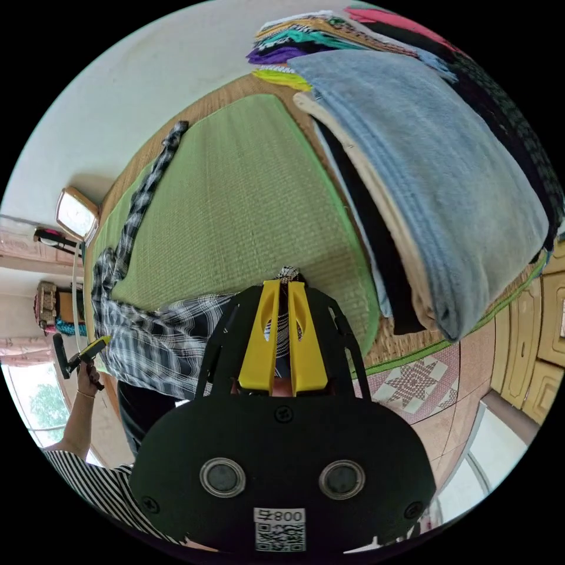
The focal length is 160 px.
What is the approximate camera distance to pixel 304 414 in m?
0.044

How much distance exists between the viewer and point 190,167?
25.3 centimetres

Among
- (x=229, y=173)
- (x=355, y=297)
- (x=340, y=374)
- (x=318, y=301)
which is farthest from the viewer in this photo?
(x=229, y=173)

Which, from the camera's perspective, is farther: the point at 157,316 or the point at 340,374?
the point at 157,316

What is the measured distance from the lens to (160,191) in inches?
10.99

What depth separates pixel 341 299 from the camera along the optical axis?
171 millimetres

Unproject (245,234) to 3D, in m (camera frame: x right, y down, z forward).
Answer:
(-0.053, -0.070, 0.209)

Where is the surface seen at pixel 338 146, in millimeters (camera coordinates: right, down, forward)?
(56, -147, 129)

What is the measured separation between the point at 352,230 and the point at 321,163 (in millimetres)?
110

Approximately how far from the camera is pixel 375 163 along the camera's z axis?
0.290ft

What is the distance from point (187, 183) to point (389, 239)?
35.0 centimetres

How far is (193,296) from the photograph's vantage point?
22.9cm

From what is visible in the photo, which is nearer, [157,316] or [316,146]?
[316,146]

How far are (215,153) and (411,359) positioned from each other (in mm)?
449

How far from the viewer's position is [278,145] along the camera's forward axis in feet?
0.664

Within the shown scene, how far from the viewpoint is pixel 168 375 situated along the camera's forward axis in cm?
23.1

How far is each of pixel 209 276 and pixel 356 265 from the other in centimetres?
19.5

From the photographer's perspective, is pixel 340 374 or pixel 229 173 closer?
pixel 340 374

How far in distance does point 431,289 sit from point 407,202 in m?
0.060

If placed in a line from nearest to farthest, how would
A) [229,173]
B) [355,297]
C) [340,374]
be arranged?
1. [340,374]
2. [355,297]
3. [229,173]

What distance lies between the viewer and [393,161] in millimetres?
73

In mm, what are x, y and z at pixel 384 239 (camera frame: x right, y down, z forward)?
(85, -40, 123)

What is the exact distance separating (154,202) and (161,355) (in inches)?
13.30
